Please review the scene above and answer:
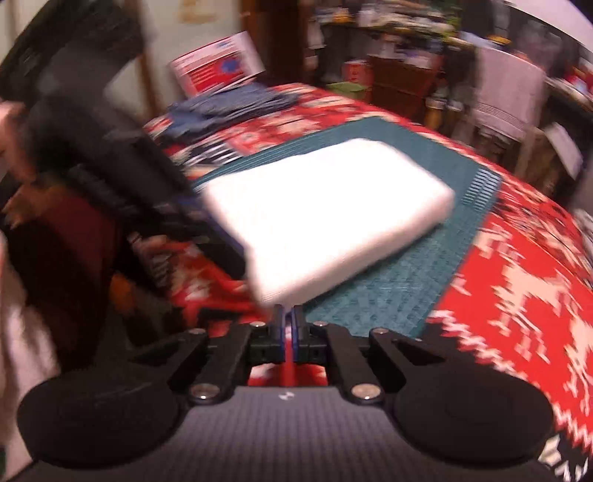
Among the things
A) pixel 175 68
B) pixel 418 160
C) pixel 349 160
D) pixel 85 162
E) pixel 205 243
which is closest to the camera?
pixel 85 162

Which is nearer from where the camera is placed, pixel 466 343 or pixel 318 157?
pixel 466 343

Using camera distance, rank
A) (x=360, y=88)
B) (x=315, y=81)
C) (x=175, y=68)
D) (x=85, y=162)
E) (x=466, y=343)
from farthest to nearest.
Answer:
(x=315, y=81)
(x=360, y=88)
(x=175, y=68)
(x=466, y=343)
(x=85, y=162)

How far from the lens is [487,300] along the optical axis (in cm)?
19.9

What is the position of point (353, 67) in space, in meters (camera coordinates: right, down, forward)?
(0.552, -1.417, 1.836)

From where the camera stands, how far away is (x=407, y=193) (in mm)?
236

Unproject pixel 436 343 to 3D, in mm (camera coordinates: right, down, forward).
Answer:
(115, 75, 176)

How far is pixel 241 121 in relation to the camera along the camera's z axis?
0.476 m

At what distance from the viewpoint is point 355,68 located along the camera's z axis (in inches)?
71.99

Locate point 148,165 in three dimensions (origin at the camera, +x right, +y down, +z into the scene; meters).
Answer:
(-0.064, -0.037, 0.114)

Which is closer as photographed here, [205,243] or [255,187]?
[205,243]

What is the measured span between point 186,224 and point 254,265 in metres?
0.064

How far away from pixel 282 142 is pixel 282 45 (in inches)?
101.10

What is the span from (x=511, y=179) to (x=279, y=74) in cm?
275.6

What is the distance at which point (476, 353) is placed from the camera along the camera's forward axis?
0.540ft

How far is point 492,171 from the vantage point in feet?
1.256

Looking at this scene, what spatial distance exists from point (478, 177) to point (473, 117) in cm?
94.2

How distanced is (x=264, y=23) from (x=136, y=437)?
10.956ft

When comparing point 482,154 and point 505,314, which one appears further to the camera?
point 482,154

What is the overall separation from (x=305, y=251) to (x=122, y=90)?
165.7 centimetres

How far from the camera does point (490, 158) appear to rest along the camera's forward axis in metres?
1.291

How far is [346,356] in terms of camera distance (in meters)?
0.074

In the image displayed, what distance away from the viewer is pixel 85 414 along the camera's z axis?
0.037 meters
